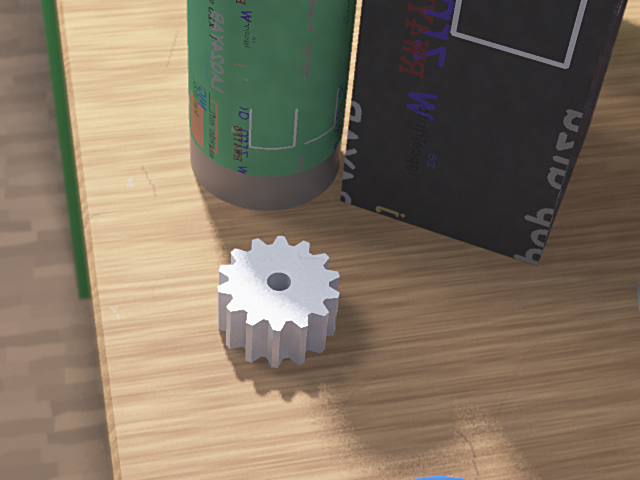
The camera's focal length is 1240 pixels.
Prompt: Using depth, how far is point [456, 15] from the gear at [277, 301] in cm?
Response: 9.0 cm

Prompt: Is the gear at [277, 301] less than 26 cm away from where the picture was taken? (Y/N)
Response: N

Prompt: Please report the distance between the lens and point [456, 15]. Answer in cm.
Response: 32.1 cm

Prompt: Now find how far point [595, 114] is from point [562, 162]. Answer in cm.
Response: 8.8 cm

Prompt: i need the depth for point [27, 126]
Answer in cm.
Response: 131.0 cm

